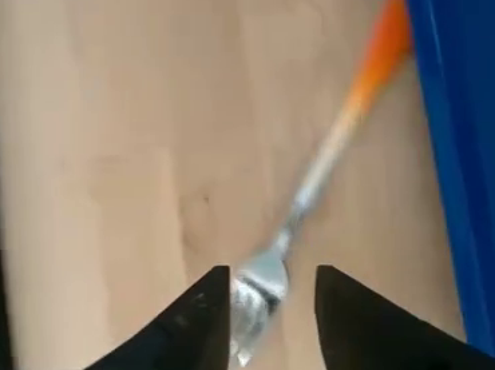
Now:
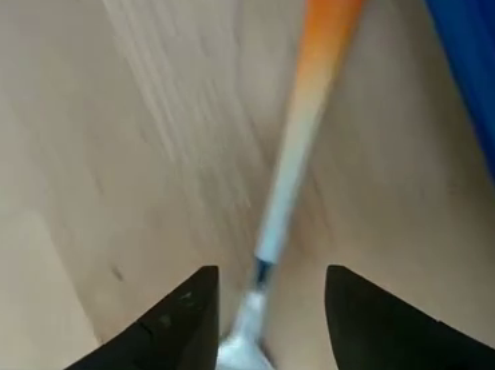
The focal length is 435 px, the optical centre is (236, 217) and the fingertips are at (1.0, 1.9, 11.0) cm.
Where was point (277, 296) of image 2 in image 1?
[301, 236]
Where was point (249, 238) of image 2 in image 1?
[293, 194]
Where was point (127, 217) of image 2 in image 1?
[223, 165]
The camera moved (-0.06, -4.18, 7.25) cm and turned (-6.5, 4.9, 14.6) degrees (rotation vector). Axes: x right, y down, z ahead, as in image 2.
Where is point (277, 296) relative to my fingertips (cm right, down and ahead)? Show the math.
Match in image 1: (301, 236)
Lens distortion: small
With the camera's turn undone = (301, 236) rotated by (6.5, -4.9, -14.6) degrees = (260, 175)
Disparity in y = 175 − 296 = -121 px
Pixels from centre = 175 − 217 = -42 px
Depth = (focal length × move down − pixels from centre × move ahead) / disparity = (435 × (-4.18) − (-42) × 7.25) / (-121) = (-1818.3 − (-304.5)) / (-121) = -1513.8 / (-121) = 12.5 cm
Right of the camera = (x − centre x) × depth / focal length = (277 − 236) × 12.5 / 435 = 1.2 cm
Down from the camera = (y − centre y) × depth / focal length = (296 − 217) × 12.5 / 435 = 2.3 cm
Offset = (right, down, depth) − fingertips = (1.2, 2.3, 12.5) − (1.0, 1.9, 11.0) = (0.2, 0.4, 1.5) cm
If I closed now, would that point be between the fingertips? maybe
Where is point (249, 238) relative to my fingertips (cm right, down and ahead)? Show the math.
Match in image 1: (293, 194)
Lens distortion: small
With the camera's turn undone = (293, 194) rotated by (6.5, -4.9, -14.6) degrees = (242, 136)
Disparity in y = 136 − 238 = -102 px
Pixels from centre = 136 − 217 = -81 px
Depth = (focal length × move down − pixels from centre × move ahead) / disparity = (435 × (-4.18) − (-81) × 7.25) / (-102) = (-1818.3 − (-587.25)) / (-102) = -1231.05 / (-102) = 12.1 cm
Right of the camera = (x − centre x) × depth / focal length = (249 − 236) × 12.1 / 435 = 0.4 cm
Down from the camera = (y − centre y) × depth / focal length = (238 − 217) × 12.1 / 435 = 0.6 cm
Offset = (right, down, depth) − fingertips = (0.4, 0.6, 12.1) − (1.0, 1.9, 11.0) = (-0.6, -1.3, 1.1) cm
If I closed now, would that point be between the fingertips? no
